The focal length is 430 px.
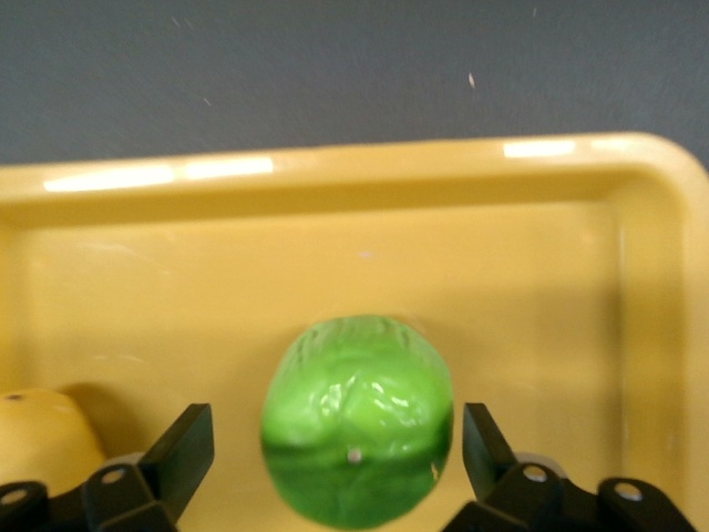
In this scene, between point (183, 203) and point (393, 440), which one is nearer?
point (393, 440)

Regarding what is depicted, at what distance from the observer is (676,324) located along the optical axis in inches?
6.83

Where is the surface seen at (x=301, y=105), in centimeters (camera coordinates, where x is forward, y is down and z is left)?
(19.0, -7.2, 2.5)

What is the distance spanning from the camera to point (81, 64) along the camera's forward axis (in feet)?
0.618

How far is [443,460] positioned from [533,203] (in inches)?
4.59

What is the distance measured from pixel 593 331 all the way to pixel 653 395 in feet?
0.113

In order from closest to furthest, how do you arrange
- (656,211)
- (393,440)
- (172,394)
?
(393,440) → (656,211) → (172,394)

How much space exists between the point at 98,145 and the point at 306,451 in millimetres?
162

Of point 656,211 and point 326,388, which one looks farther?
point 656,211

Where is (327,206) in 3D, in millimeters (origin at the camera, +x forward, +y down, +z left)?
(188, -27, 13)

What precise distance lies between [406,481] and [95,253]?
0.163m

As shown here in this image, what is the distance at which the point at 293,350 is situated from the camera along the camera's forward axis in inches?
5.98

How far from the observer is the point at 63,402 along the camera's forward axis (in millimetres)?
171

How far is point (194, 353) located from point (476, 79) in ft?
0.579

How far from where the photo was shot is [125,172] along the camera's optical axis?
0.171 m

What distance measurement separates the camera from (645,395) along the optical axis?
0.607 feet

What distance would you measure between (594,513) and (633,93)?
0.176 meters

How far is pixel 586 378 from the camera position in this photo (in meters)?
0.194

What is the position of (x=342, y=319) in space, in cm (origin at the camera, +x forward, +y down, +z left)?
(15.8, 1.9, 0.5)

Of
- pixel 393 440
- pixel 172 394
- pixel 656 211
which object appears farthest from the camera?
pixel 172 394

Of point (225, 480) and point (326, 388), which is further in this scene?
point (225, 480)

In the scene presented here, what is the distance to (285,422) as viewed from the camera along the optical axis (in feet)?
0.433

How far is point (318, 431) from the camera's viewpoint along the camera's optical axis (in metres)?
0.128
